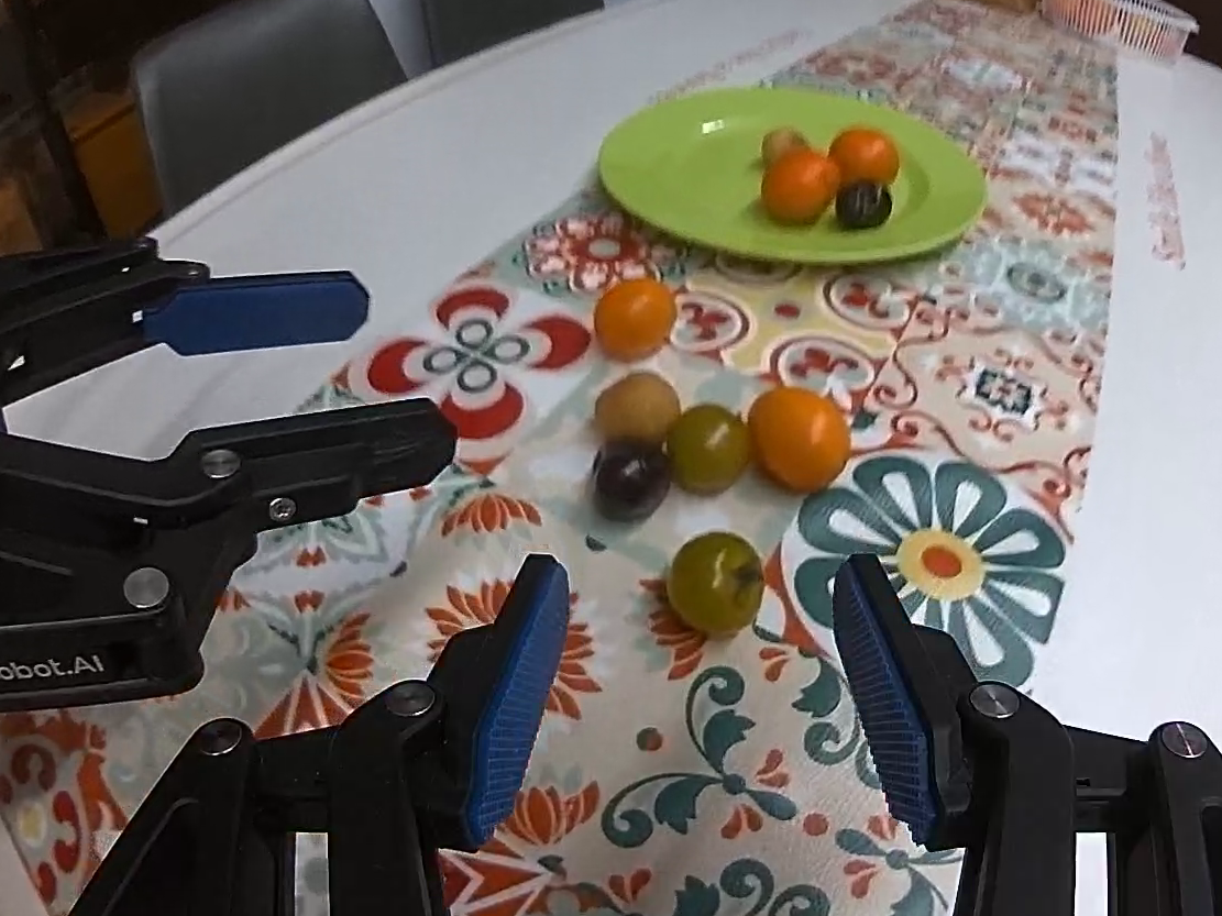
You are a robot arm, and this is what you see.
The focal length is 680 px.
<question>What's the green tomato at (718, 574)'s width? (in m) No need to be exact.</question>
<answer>0.03</answer>
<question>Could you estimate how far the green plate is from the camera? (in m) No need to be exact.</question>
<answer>0.38</answer>
